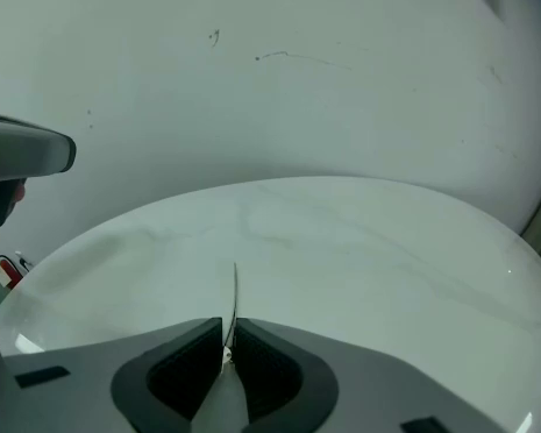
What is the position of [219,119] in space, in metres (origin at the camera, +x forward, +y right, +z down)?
(0.251, -0.074, -0.153)

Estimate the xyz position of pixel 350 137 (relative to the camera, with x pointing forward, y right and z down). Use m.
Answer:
(0.287, 0.138, -0.131)

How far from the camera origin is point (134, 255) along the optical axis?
133mm

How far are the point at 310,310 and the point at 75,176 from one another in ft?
1.659

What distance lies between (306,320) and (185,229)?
0.466ft

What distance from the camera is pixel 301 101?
0.250 metres

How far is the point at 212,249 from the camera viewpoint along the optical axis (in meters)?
0.157

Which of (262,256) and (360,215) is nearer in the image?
(262,256)

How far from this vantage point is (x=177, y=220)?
0.591 ft

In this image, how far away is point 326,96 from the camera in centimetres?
24.7

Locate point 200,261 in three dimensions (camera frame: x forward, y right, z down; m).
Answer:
(0.144, -0.061, 0.040)

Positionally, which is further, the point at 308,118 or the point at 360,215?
the point at 308,118

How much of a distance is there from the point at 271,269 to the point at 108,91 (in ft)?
1.216

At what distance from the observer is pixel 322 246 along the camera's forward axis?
0.176 metres

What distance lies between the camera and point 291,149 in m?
0.292

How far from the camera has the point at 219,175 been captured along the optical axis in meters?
0.303

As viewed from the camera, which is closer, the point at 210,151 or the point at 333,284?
the point at 333,284

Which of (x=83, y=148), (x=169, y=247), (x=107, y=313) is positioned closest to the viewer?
(x=107, y=313)

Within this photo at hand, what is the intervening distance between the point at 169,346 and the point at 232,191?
21.3cm

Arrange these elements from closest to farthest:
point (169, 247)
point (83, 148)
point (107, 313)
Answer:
point (107, 313), point (169, 247), point (83, 148)

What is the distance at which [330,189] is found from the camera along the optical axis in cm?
27.8

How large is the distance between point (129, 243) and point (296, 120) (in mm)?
284

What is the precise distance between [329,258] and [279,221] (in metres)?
0.068
